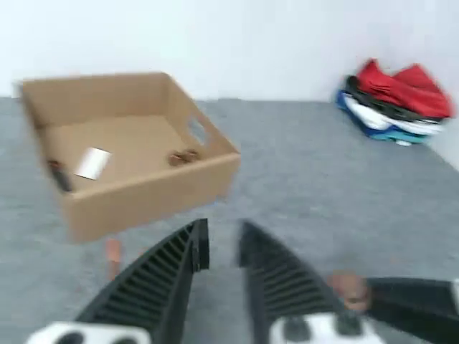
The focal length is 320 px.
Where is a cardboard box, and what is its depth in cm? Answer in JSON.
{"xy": [139, 117], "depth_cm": 47.7}
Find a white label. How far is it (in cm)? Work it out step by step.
Position in the image: (93, 163)
Edge pixels: (82, 158), (103, 168)
Apparent size = √((103 - 82)² + (168 - 158)²) = 23 px
True size ≈ 2.7 cm
Distance = focal length · true size / apparent size = 320 · 2.7 / 23 = 37.6 cm
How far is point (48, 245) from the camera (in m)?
0.30
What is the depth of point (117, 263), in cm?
30.8
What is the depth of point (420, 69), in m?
0.68
